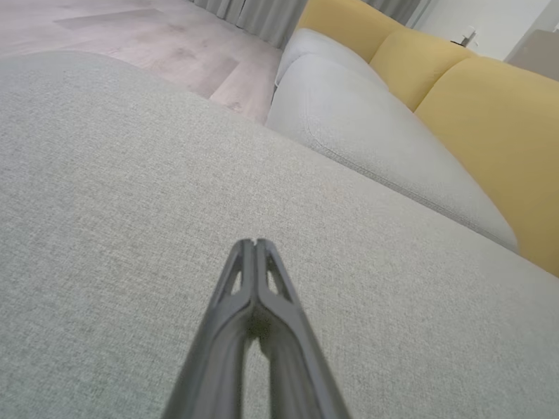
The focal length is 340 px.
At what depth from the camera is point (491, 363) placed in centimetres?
26.2

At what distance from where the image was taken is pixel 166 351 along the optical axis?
15.5cm

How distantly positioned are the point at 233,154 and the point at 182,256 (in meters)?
0.15

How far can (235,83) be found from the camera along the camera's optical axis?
1902mm

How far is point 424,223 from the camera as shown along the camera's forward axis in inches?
16.67

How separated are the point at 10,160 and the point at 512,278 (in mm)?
502

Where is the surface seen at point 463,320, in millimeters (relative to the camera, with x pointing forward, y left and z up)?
(287, -151, -91)

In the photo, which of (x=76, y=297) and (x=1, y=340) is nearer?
(x=1, y=340)

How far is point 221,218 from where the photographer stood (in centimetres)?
24.5

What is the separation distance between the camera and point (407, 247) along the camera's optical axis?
13.47 inches

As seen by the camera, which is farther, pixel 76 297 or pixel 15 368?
pixel 76 297

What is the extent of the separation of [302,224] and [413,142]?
2.290 ft

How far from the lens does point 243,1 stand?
3393 millimetres

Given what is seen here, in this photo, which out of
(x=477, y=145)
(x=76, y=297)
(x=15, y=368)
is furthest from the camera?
(x=477, y=145)

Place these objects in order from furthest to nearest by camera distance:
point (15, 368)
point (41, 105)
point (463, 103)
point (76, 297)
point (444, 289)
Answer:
point (463, 103) > point (444, 289) > point (41, 105) > point (76, 297) > point (15, 368)

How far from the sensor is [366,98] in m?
1.07

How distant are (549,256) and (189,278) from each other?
2.793 ft

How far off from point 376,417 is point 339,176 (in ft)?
0.93

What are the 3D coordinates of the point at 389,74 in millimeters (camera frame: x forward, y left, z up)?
(2177, -671, 828)

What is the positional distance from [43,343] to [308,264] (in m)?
0.17

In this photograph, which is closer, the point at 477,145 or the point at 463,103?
the point at 477,145

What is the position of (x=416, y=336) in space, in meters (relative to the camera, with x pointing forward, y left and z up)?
(0.245, -0.097, -0.090)

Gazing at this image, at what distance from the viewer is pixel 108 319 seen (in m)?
0.15
